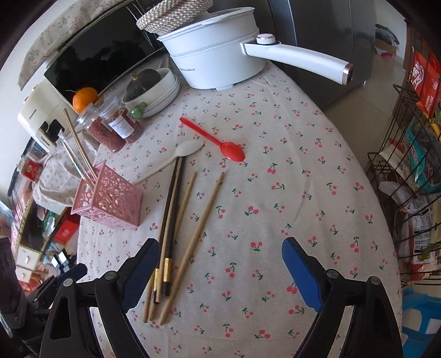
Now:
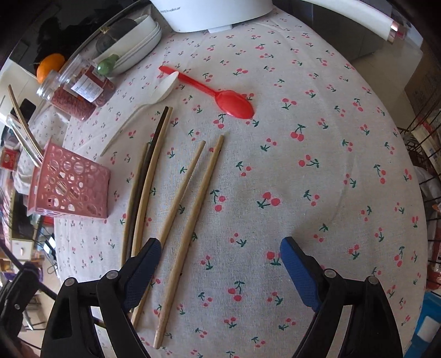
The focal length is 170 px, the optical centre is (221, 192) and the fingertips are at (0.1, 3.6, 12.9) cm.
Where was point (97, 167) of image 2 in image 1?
[134, 188]
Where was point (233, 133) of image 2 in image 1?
[230, 171]
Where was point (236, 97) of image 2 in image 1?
[234, 146]
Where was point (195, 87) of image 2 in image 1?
[206, 138]
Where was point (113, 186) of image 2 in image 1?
[145, 204]
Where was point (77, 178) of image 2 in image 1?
[120, 193]
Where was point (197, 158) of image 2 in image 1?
[207, 186]
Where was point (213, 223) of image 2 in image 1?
[216, 225]
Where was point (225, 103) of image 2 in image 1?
[226, 151]
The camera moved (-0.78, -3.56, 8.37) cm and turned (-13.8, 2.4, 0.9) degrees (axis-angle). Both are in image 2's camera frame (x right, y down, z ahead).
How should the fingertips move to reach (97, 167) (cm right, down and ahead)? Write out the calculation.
In image 1: (134, 188)
Lens distortion: too large to triangulate
Depth by eye: about 17.0 cm
Right of the camera: about -15.6 cm
Down from the camera: about -3.3 cm
Offset = (right, down, depth) - fingertips = (-15.6, -3.3, 17.0) - (0.1, 3.6, 12.9) = (-15.7, -6.9, 4.1) cm
Between the fingers? no
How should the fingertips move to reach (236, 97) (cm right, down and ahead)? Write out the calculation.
In image 1: (234, 146)
Lens distortion: too large to triangulate
Depth by eye: about 15.0 cm
Right of the camera: about 1.5 cm
Down from the camera: about -9.6 cm
Offset = (right, down, depth) - fingertips = (1.5, -9.6, 15.0) - (0.1, 3.6, 12.9) = (1.4, -13.2, 2.1) cm
Between the fingers? no
